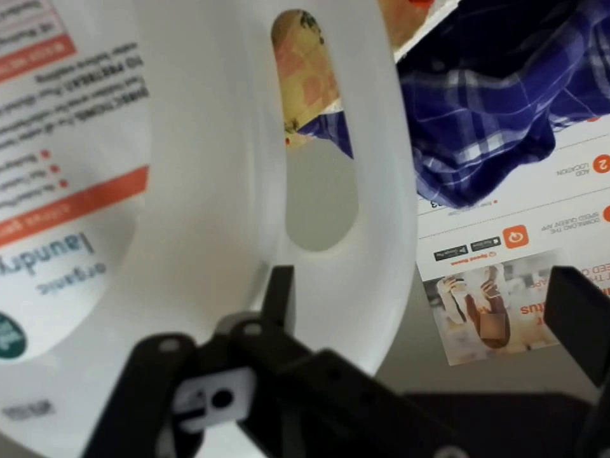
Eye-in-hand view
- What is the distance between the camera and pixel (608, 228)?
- Roughly 81.4 cm from the viewpoint.
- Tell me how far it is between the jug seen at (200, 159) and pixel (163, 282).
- Somewhere around 4.2 cm.
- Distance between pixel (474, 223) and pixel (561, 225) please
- It's about 15.4 cm.
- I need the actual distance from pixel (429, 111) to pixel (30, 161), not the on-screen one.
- Estimated: 21.1 cm.
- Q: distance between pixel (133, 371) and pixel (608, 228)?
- I'd say 92.3 cm.
